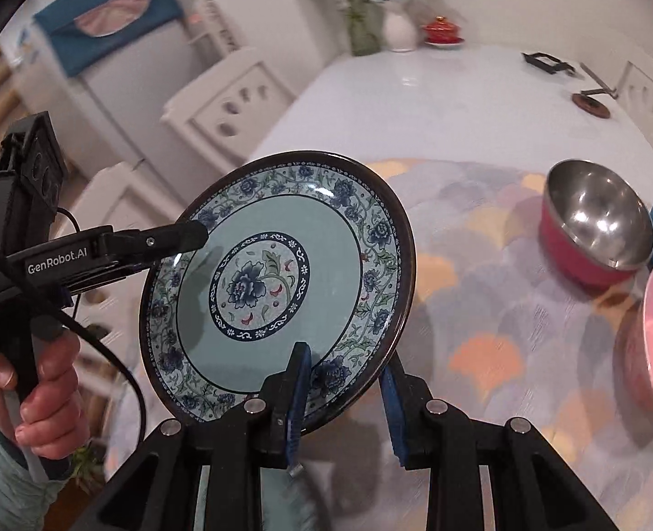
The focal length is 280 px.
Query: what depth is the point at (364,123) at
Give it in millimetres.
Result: 414 mm
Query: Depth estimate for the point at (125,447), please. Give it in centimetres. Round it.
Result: 23 cm
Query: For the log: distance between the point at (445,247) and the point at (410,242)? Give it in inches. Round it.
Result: 6 in
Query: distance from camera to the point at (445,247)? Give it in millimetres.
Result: 241 mm
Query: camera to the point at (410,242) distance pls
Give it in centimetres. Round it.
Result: 12 cm
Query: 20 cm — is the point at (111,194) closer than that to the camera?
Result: no
